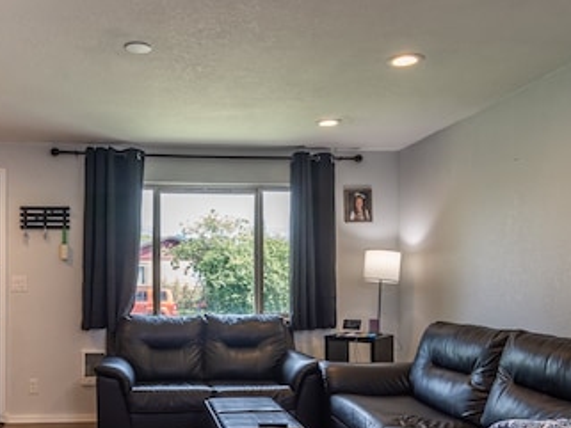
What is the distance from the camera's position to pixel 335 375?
4.00m

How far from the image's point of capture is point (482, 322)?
4.07m

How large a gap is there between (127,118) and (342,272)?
237 centimetres

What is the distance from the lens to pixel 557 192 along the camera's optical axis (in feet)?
11.3

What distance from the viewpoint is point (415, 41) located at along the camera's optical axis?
2.99 meters

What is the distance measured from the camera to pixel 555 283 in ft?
11.2

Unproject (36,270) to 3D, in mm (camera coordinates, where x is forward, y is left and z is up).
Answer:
(4648, 2116, -481)

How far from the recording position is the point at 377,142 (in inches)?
204

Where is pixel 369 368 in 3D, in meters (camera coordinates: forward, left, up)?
(4.08, -0.58, -1.10)

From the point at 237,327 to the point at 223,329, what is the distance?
0.39 ft

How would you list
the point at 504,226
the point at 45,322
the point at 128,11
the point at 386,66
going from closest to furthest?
the point at 128,11
the point at 386,66
the point at 504,226
the point at 45,322

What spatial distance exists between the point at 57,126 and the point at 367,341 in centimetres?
302

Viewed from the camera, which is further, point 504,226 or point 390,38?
point 504,226

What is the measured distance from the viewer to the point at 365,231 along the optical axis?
17.7 feet

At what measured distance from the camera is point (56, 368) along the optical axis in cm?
458

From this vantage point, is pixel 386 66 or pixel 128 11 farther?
pixel 386 66

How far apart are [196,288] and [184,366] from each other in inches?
33.1

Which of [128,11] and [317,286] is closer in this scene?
[128,11]

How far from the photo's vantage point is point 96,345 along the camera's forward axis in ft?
15.3

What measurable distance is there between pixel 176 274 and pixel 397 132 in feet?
7.19

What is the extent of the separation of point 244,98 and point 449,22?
1392 mm

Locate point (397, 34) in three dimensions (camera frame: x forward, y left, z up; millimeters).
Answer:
(2894, -507, 826)

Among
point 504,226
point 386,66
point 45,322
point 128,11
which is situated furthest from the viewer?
point 45,322
